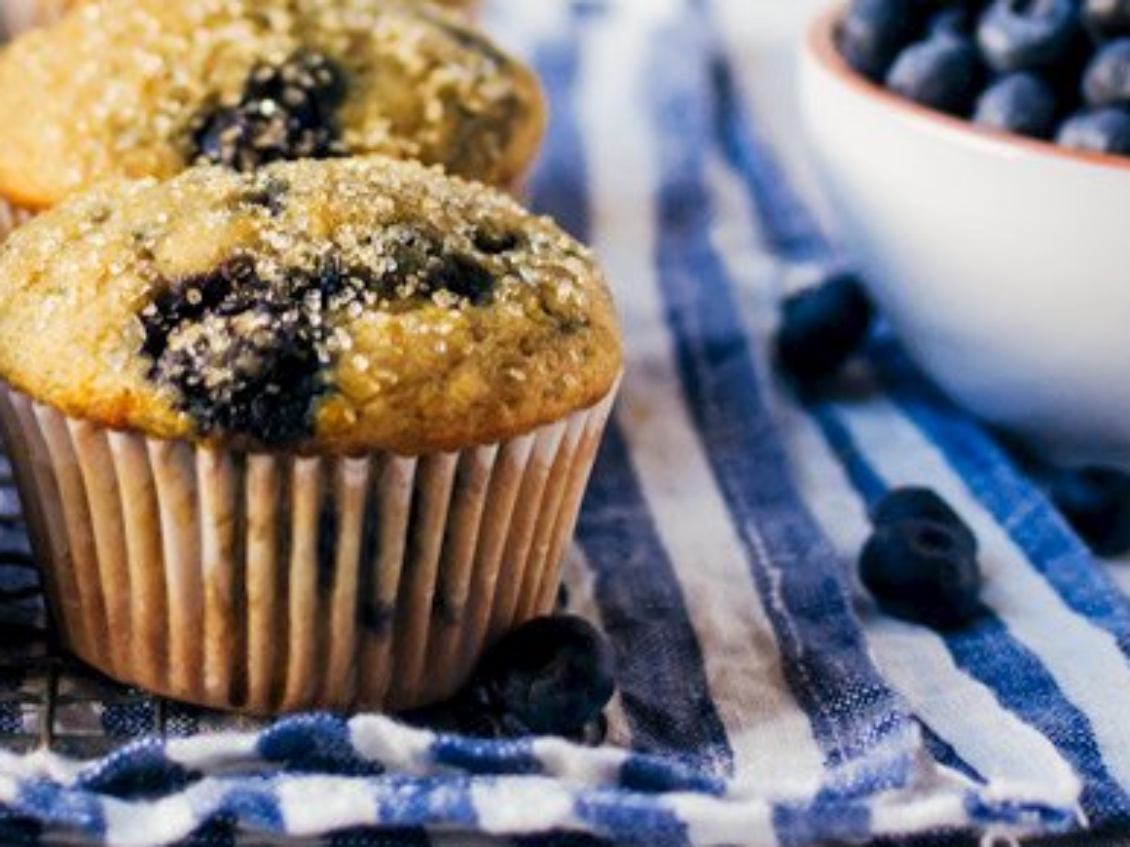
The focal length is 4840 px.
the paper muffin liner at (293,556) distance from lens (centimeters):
53
